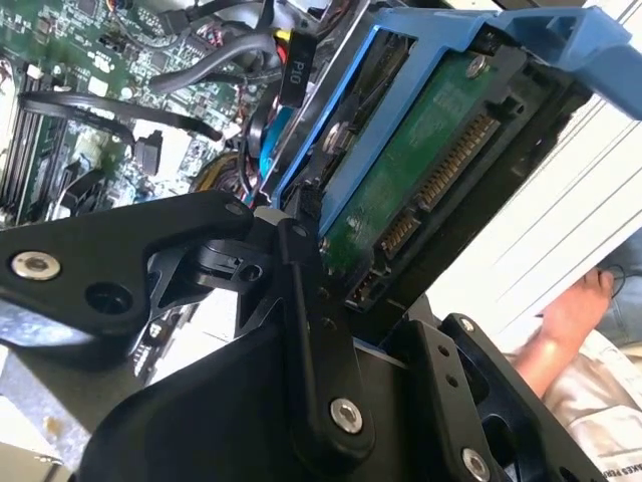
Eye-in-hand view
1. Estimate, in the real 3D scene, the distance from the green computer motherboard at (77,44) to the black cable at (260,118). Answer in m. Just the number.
0.185
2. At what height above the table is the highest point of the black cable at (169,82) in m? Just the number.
0.200
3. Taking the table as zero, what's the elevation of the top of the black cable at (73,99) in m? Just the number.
0.127
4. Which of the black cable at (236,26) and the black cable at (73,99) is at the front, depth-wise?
black cable at (73,99)
